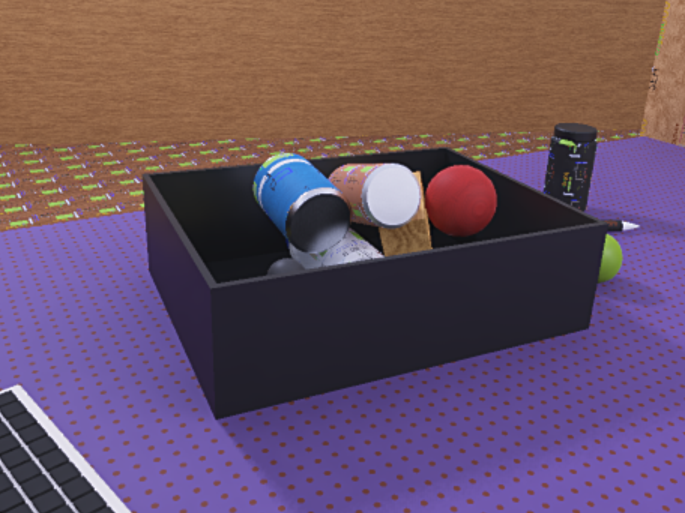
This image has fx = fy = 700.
### What depth does the camera see the can at [302, 203] at?
68.9 centimeters

### I'm wondering how far the can at [302, 203] is from the spot at pixel [316, 299].
14.6 centimeters

### closer one? the spot at pixel [42, 435] / the jar at [571, 164]
the spot at pixel [42, 435]

### For the spot at pixel [519, 468] and the spot at pixel [512, 222], which is farther from the camera?
the spot at pixel [512, 222]

